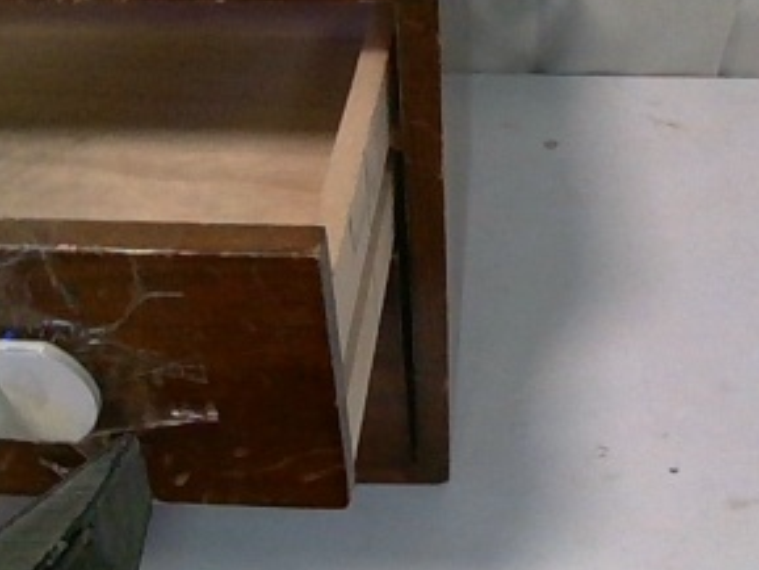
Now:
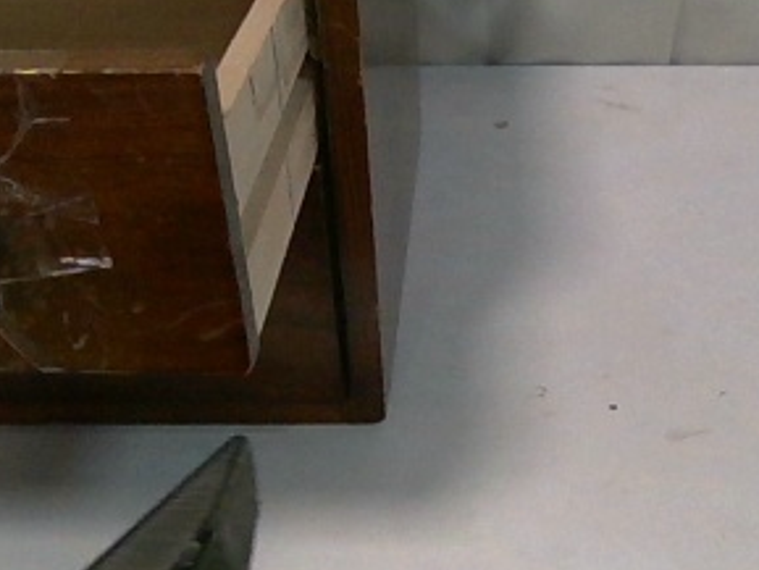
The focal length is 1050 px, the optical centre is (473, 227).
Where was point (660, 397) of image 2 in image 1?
[720, 459]
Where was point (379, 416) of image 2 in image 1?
[443, 477]
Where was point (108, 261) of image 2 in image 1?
[214, 415]
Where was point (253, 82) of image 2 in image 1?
[352, 221]
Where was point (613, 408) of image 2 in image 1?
[674, 471]
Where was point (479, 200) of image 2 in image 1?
[531, 232]
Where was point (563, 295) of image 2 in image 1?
[619, 341]
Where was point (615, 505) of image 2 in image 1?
out of view
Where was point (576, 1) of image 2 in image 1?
[627, 16]
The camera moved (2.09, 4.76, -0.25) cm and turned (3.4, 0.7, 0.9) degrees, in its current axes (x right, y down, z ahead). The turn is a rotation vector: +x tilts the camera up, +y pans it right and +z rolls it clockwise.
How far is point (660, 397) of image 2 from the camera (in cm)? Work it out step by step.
In image 1: (720, 459)
Lens distortion: small
Without the rotation = (720, 459) rotated by (-3.4, -0.7, -0.9) degrees = (714, 521)
Parallax in y = 521 − 397 = 124 px
Pixels from centre = 521 − 227 = 294 px
Depth = (focal length × move down − pixels from centre × move ahead) ÷ parallax = (1050 × 4.76 − 294 × (-0.25)) ÷ 124 = (4998 − (-73.5)) ÷ 124 = 5071.5 ÷ 124 = 40.9 cm
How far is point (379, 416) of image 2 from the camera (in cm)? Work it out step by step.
In image 1: (443, 477)
Lens distortion: small
Without the rotation = (443, 477) rotated by (-3.4, -0.7, -0.9) degrees = (434, 545)
Parallax in y = 545 − 416 = 129 px
Pixels from centre = 545 − 227 = 318 px
Depth = (focal length × move down − pixels from centre × move ahead) ÷ parallax = (1050 × 4.76 − 318 × (-0.25)) ÷ 129 = (4998 − (-79.5)) ÷ 129 = 5077.5 ÷ 129 = 39.4 cm
